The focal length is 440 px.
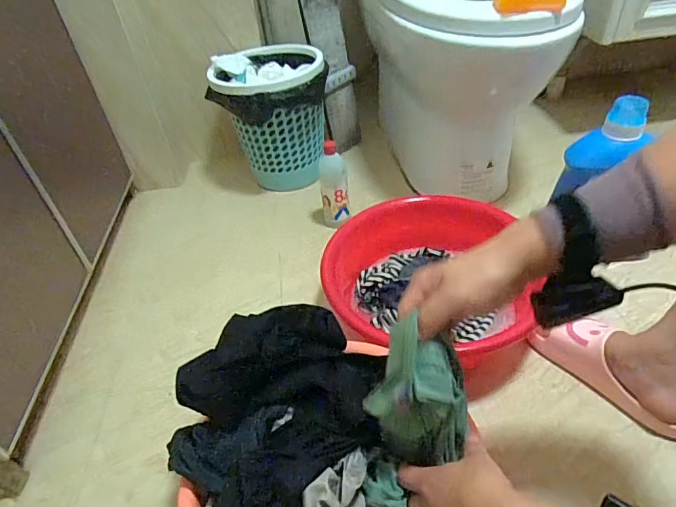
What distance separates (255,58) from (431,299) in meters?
0.91

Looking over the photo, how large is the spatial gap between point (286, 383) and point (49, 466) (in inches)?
16.66

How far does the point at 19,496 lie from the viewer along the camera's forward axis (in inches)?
24.33

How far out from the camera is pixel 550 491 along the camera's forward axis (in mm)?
595

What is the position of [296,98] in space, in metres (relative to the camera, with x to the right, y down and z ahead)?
(-0.090, -0.333, 0.961)

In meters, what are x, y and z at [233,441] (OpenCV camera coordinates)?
(-0.114, 0.206, 0.480)

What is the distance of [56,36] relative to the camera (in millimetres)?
927

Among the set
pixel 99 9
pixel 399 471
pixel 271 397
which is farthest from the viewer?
pixel 99 9

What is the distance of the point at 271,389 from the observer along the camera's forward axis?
0.52 meters

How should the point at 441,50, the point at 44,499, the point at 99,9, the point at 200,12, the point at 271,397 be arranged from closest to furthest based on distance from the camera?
the point at 271,397 → the point at 44,499 → the point at 441,50 → the point at 99,9 → the point at 200,12

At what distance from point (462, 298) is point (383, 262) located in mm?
488

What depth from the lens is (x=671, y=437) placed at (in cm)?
59.9

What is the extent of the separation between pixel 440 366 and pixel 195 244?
0.78 m

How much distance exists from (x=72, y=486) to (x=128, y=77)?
2.844 ft

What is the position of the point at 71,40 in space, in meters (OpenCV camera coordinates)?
(-0.566, -0.451, 0.952)

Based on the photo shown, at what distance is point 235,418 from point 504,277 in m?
0.33

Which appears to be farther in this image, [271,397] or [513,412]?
[513,412]

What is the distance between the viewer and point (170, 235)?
1.07 m

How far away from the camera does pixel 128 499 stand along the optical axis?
61.3 centimetres

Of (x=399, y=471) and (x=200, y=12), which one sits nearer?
(x=399, y=471)

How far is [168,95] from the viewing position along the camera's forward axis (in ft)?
3.67

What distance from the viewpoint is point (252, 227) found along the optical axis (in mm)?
1055

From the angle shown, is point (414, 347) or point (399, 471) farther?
point (399, 471)
